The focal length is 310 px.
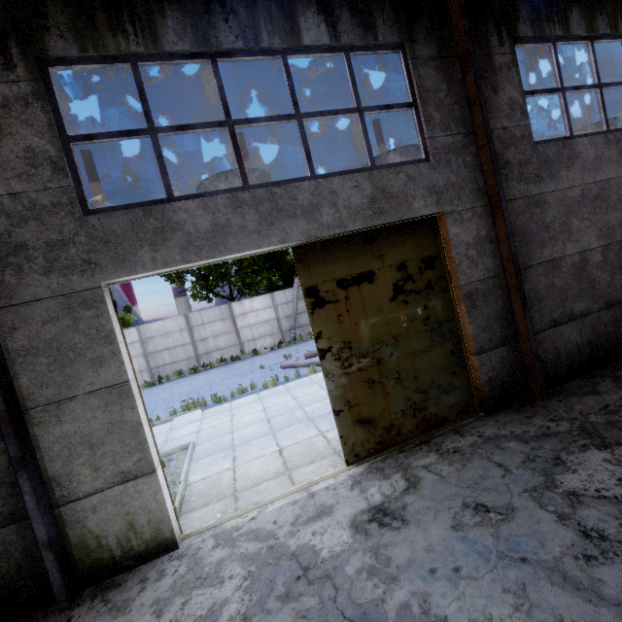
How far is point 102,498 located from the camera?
419cm

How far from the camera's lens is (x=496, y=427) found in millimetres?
5438

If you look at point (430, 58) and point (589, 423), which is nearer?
point (589, 423)

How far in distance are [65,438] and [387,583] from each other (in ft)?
13.9

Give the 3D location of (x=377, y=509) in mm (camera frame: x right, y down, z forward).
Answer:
(905, 2701, 4227)

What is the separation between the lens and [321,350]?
17.1ft

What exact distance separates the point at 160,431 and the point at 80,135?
8.79m

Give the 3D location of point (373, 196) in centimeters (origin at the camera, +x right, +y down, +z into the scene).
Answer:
(106, -193, 525)

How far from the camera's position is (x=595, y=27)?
260 inches

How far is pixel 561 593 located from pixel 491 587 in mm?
550

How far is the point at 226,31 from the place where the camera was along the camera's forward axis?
4.64 metres

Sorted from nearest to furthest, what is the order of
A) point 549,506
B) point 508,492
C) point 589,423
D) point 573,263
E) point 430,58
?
point 549,506
point 508,492
point 589,423
point 430,58
point 573,263

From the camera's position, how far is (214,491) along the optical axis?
5.86 meters

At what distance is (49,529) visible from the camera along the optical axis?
12.8 ft

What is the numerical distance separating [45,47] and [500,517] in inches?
320

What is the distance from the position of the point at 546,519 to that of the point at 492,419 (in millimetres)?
2387

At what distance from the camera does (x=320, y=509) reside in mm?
4504

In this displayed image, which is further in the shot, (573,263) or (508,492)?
(573,263)

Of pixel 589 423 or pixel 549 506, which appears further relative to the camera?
pixel 589 423

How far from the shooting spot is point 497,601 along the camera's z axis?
110 inches

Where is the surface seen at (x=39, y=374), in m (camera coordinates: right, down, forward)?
(-3.50, 0.82, 4.01)

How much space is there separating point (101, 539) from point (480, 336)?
672cm

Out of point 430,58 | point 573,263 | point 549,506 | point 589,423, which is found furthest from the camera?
point 573,263
